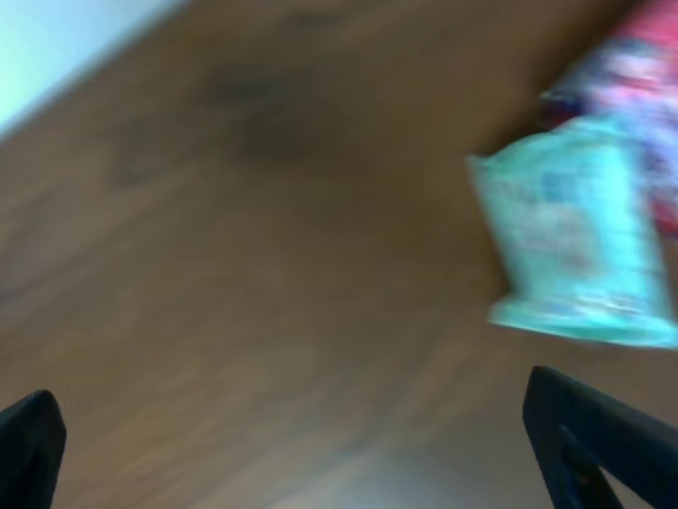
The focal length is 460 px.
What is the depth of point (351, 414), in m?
0.284
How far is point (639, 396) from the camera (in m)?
0.262
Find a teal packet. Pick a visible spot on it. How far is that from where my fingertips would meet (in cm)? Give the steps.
Where the fingertips would meet: at (278, 421), depth ≈ 9.5 cm
Teal packet: at (558, 184), depth ≈ 25.0 cm
Ahead = object depth - fingertip depth = 25.0 - 9.5 = 15.5 cm
Right of the fingertips ≈ 15.3 cm
Down from the fingertips ≈ -7.2 cm
Total distance = sqrt(ahead^2 + right^2 + down^2) = sqrt(15.5^2 + 15.3^2 + (-7.2)^2) = 22.9 cm
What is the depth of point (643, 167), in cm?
24.1
